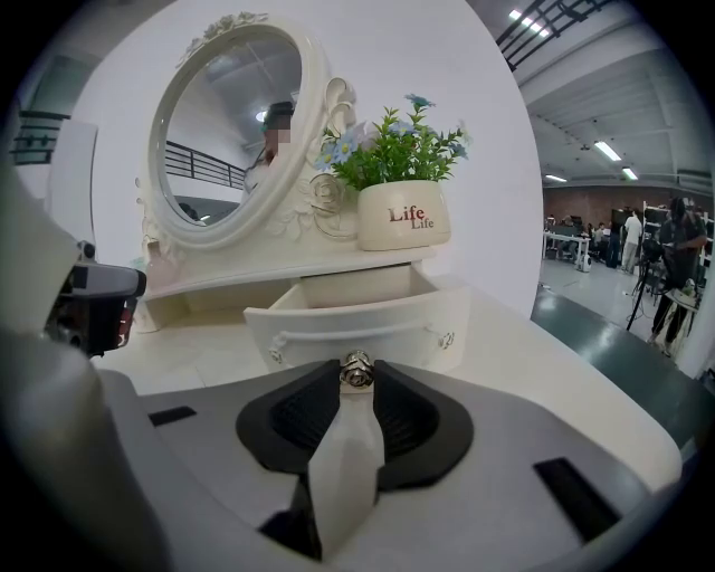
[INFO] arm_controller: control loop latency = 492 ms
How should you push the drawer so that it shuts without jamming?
Push its front gently and straight in.

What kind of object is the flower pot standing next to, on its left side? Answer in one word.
Mirror

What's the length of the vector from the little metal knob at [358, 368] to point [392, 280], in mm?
about 112 millimetres

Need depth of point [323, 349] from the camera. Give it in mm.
about 108 millimetres

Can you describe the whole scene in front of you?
You are facing a cream-white dressing table with an ornate oval mirror, a pot of flowers and an open drawer, with your gripper right in front of it. Behind it, to the right, is a large indoor workspace with ceiling lights and several people.

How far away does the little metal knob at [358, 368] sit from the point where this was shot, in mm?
about 101 millimetres

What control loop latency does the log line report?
492 ms

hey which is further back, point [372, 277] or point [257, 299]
point [257, 299]

